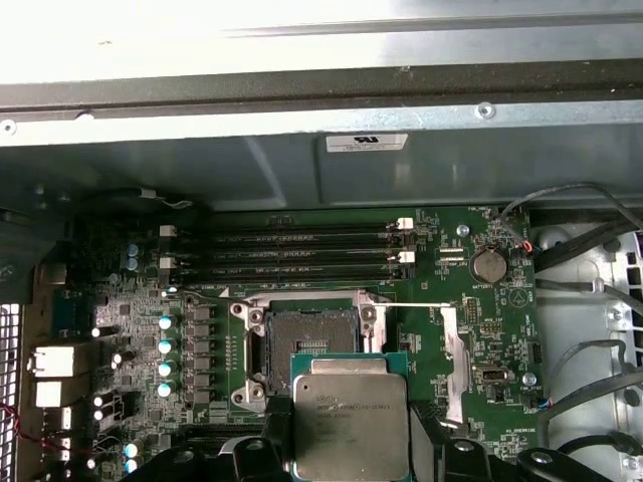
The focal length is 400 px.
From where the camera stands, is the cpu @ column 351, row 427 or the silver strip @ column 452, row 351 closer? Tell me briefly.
The cpu is in front.
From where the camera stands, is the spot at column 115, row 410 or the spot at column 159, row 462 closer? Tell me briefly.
The spot at column 159, row 462 is in front.
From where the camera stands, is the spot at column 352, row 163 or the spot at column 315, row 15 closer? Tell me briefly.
The spot at column 352, row 163 is in front.
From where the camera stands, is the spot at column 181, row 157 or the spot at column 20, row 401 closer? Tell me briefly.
The spot at column 181, row 157 is in front.
